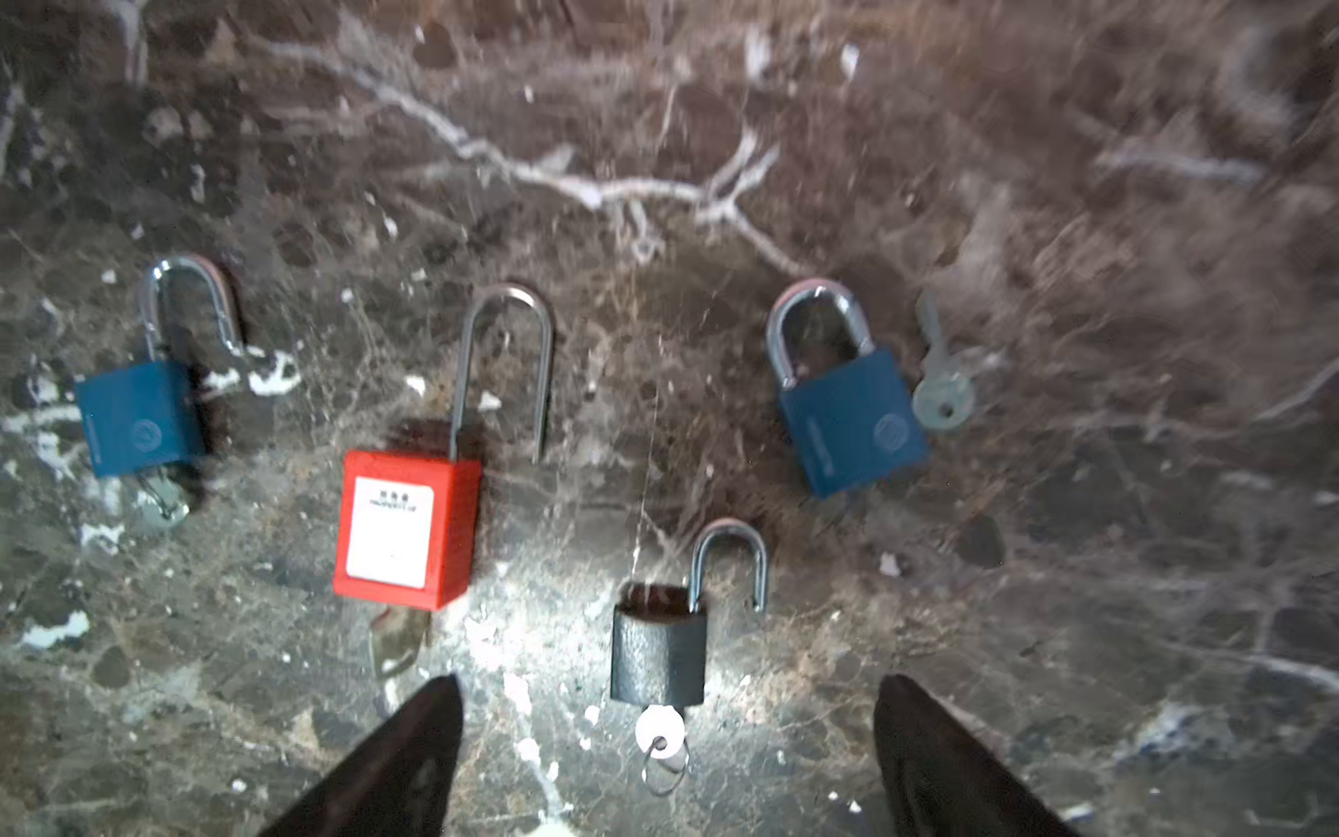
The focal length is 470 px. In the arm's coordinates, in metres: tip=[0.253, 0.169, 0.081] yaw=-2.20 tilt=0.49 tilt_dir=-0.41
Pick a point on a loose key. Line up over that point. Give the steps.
Loose key: pixel (941, 395)
Spot straight below the gripper: (681, 593)
Error right in the picture ≈ 0.086 m
Error up in the picture ≈ 0.062 m
Picture right, in the arm's axes = (cos(yaw), sin(yaw)) = (cos(-2.20), sin(-2.20)) = (-0.589, -0.808)
Picture up, in the arm's axes = (-sin(yaw), cos(yaw)) = (0.808, -0.589)
Move = error right · picture right + error up · picture up = 0.086 · (-0.589, -0.808) + 0.062 · (0.808, -0.589) = (-0.001, -0.106) m
Target = tip + move = (0.253, 0.169) + (-0.001, -0.106) = (0.252, 0.063) m
Length of the move = √((-0.001)² + (-0.106)²) = 0.106 m
Lined up to begin with (within 0.02 m)? 0.106 ≥ 0.02, so no
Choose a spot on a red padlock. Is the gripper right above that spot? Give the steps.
Red padlock: pixel (406, 525)
Spot straight below the gripper: (681, 593)
Error right in the picture ≈ -0.088 m
Error up in the picture ≈ 0.024 m
Picture right, in the arm's axes = (cos(yaw), sin(yaw)) = (cos(-2.20), sin(-2.20)) = (-0.589, -0.808)
Picture up, in the arm's axes = (-sin(yaw), cos(yaw)) = (0.808, -0.589)
Move = error right · picture right + error up · picture up = -0.088 · (-0.589, -0.808) + 0.024 · (0.808, -0.589) = (0.071, 0.057) m
Target = tip + move = (0.253, 0.169) + (0.071, 0.057) = (0.324, 0.226) m
Length of the move = √(0.071² + 0.057²) = 0.091 m
Lined up (within 0.02 m)? 0.091 ≥ 0.02, so no
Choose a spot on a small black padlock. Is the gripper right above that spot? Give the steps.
Small black padlock: pixel (657, 646)
Spot straight below the gripper: (681, 593)
Error right in the picture ≈ -0.007 m
Error up in the picture ≈ -0.014 m
Picture right, in the arm's axes = (cos(yaw), sin(yaw)) = (cos(-2.20), sin(-2.20)) = (-0.589, -0.808)
Picture up, in the arm's axes = (-sin(yaw), cos(yaw)) = (0.808, -0.589)
Move = error right · picture right + error up · picture up = -0.007 · (-0.589, -0.808) + (-0.014) · (0.808, -0.589) = (-0.007, 0.014) m
Target = tip + move = (0.253, 0.169) + (-0.007, 0.014) = (0.246, 0.183) m
Length of the move = √((-0.007)² + 0.014²) = 0.016 m
Lined up (within 0.02 m)? 0.016 < 0.02, so yes
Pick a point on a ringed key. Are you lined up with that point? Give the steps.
Ringed key: pixel (660, 727)
Spot straight below the gripper: (681, 593)
Error right in the picture ≈ -0.008 m
Error up in the picture ≈ -0.045 m
Picture right, in the arm's axes = (cos(yaw), sin(yaw)) = (cos(-2.20), sin(-2.20)) = (-0.589, -0.808)
Picture up, in the arm's axes = (-sin(yaw), cos(yaw)) = (0.808, -0.589)
Move = error right · picture right + error up · picture up = -0.008 · (-0.589, -0.808) + (-0.045) · (0.808, -0.589) = (-0.032, 0.033) m
Target = tip + move = (0.253, 0.169) + (-0.032, 0.033) = (0.221, 0.202) m
Length of the move = √((-0.032)² + 0.033²) = 0.046 m
Lined up (within 0.02 m)? 0.046 ≥ 0.02, so no
